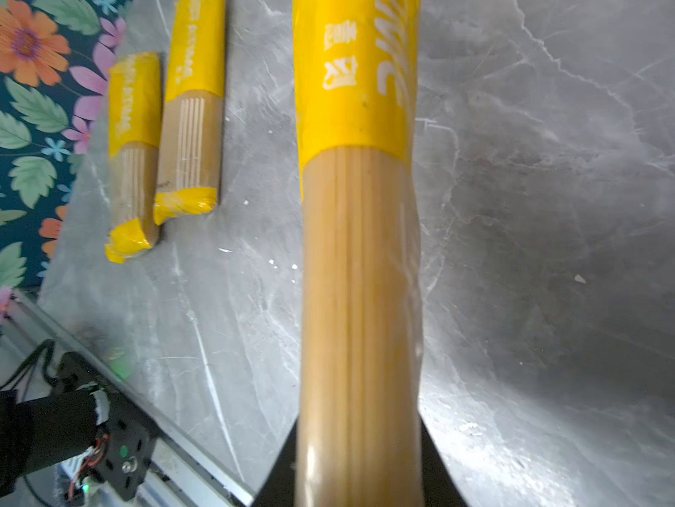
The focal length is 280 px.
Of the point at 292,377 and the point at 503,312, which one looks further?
the point at 292,377

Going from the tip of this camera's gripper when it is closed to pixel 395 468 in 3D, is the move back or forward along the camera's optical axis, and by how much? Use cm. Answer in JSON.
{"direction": "back", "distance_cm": 4.5}

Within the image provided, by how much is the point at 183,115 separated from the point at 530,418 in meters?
0.402

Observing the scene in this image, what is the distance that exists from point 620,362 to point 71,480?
1.749 feet

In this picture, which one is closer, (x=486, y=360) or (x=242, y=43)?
(x=486, y=360)

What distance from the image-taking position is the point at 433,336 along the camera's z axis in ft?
0.665

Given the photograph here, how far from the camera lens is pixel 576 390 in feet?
0.532

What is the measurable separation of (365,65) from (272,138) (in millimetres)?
248

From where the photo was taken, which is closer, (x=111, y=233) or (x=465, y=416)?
(x=465, y=416)

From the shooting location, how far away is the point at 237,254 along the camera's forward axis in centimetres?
29.8

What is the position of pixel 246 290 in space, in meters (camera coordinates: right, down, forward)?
(-0.088, 0.033, 0.287)

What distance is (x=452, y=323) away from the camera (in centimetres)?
19.8

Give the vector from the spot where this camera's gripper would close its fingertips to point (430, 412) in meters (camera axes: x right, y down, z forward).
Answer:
(0.061, 0.056, 0.102)

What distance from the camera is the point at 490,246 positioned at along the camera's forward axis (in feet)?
0.631

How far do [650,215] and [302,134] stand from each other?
0.690 feet

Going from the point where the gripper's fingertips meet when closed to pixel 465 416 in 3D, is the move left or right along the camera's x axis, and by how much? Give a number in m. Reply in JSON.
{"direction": "right", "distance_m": 0.080}

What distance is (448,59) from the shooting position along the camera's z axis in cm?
22.2

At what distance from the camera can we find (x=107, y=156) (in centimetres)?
44.2

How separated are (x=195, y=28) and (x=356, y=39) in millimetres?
367

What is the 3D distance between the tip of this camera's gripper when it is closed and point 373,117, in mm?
83

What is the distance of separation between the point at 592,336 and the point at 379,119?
187 millimetres

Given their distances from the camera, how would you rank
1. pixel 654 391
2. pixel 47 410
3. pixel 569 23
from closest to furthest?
pixel 654 391 → pixel 569 23 → pixel 47 410

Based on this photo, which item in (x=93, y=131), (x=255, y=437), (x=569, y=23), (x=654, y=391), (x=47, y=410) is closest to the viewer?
(x=654, y=391)

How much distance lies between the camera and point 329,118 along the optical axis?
0.228 feet

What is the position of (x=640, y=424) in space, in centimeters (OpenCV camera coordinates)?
(16.7, 8.9, 14.8)

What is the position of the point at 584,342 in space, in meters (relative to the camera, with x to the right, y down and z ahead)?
(0.150, 0.050, 0.163)

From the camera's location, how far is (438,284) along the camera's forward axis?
0.673ft
